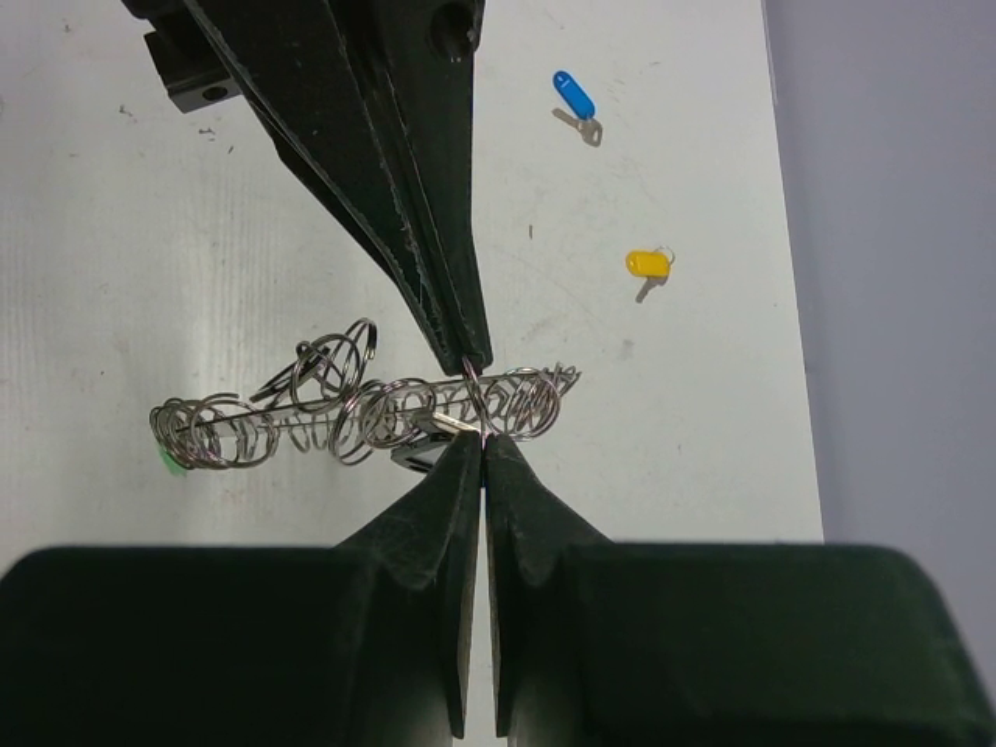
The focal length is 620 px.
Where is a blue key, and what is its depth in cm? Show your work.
Position in the image: (582, 108)
Opposite edges: (557, 72), (591, 118)
Apparent span = sqrt((591 - 557)^2 + (118 - 72)^2) = 57 px
Real span: about 4.9 cm
Distance = focal length * real span / apparent span = 620 * 4.9 / 57 = 53.3 cm
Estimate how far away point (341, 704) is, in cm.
3.4
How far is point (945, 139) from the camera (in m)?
0.566
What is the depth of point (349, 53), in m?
0.101
